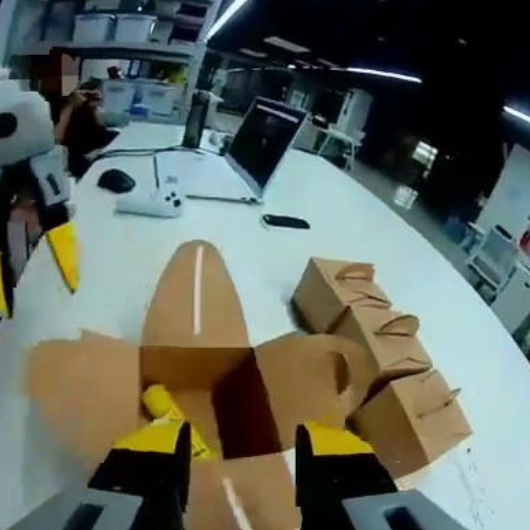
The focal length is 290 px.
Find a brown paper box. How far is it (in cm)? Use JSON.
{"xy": [332, 286], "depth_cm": 34.9}
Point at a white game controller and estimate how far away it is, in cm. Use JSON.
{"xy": [167, 202], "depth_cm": 51.6}
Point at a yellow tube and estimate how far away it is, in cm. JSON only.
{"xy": [158, 400], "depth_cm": 24.0}
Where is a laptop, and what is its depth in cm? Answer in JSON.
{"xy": [237, 177], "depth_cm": 78.7}
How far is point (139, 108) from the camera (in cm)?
162.3
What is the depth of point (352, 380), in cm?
19.0
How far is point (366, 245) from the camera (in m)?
0.699
